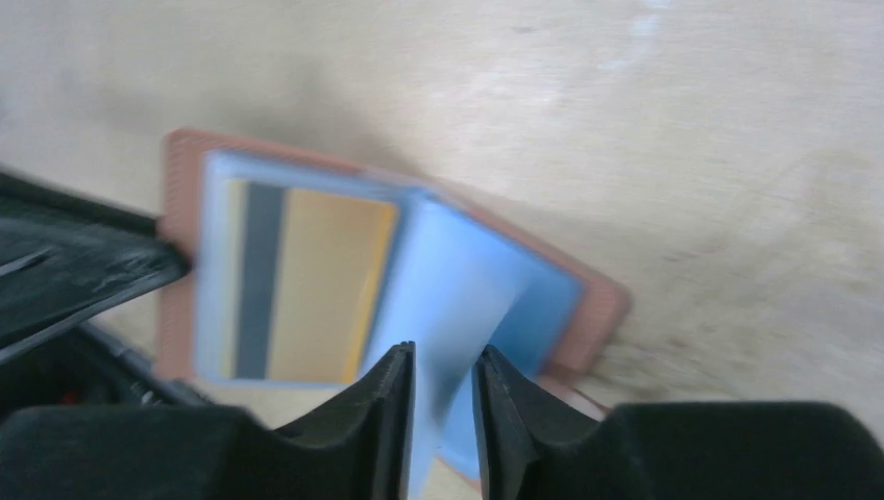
Prompt: In this photo, which way should my eyes move to go from the light blue card at (x=460, y=281) to the yellow-gold card at (x=319, y=281), left or right?
Response: Left.

Prompt: To make space for a caption beside the light blue card at (x=460, y=281), away from the yellow-gold card at (x=319, y=281), should the image be padded on the right or left edge?
Response: Right.

